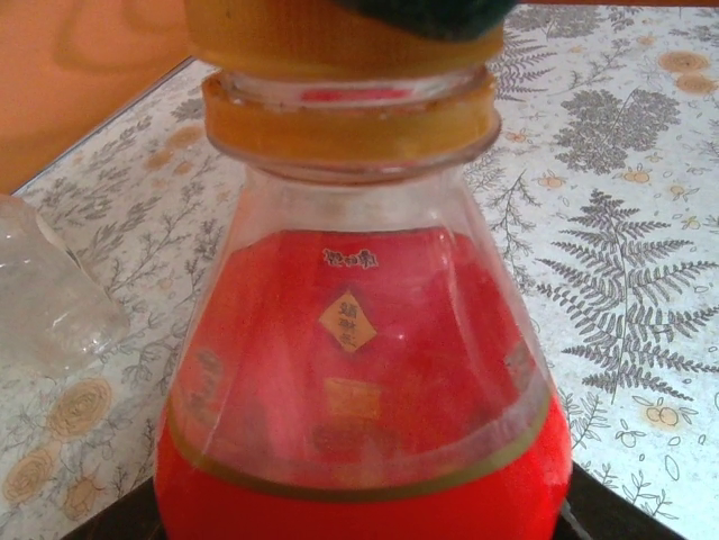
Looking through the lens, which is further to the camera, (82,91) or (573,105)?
(82,91)

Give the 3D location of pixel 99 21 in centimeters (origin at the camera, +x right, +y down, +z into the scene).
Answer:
(-31.0, -29.3, 51.5)

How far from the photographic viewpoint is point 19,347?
256mm

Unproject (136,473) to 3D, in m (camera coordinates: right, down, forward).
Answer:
(-0.120, 0.109, 0.233)

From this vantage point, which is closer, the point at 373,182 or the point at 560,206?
the point at 560,206

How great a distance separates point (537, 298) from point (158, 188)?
0.337m

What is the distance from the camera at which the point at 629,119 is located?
35.9 centimetres

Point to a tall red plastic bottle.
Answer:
(360, 451)

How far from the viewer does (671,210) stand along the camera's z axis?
291mm

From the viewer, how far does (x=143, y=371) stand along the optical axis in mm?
275

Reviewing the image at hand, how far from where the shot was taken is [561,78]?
1.360ft

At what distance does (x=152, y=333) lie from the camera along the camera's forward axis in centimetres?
29.3

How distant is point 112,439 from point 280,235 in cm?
16.8

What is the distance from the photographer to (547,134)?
36.3 cm

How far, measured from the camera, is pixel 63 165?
0.459 m

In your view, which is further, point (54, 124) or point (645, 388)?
point (54, 124)

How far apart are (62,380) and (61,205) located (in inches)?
8.13

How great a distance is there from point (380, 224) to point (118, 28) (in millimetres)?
457
